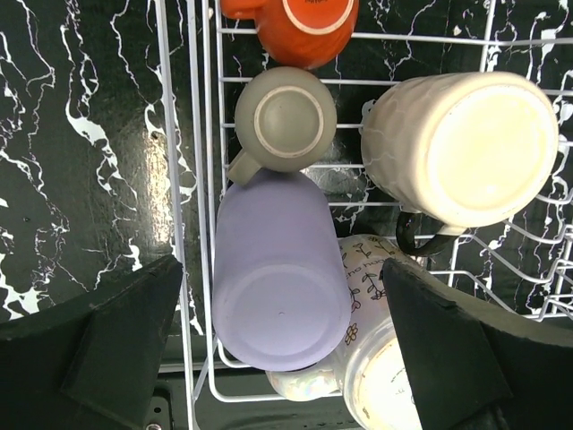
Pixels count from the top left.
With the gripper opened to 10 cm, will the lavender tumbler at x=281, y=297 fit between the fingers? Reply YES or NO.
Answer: YES
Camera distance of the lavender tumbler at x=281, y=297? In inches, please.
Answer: 5.7 in
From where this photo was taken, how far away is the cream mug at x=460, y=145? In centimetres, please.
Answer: 17.7 cm
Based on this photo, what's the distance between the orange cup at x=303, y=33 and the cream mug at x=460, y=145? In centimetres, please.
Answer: 10.2 cm
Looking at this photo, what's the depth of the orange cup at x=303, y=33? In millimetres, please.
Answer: 186 mm
